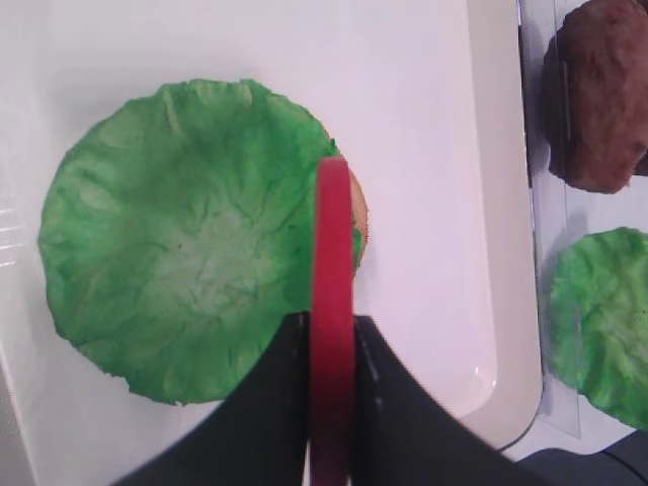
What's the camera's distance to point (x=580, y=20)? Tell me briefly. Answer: Roughly 22 cm.
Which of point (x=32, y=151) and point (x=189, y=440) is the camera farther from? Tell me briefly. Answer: Point (x=32, y=151) is the more distant one.
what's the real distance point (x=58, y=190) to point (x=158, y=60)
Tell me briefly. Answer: Straight line: 6 cm.
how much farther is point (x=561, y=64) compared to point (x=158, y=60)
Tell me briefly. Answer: It's 5 cm farther away.
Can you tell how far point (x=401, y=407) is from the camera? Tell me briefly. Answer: Maybe 8 cm.
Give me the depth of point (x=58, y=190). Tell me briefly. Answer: Close to 16 cm.
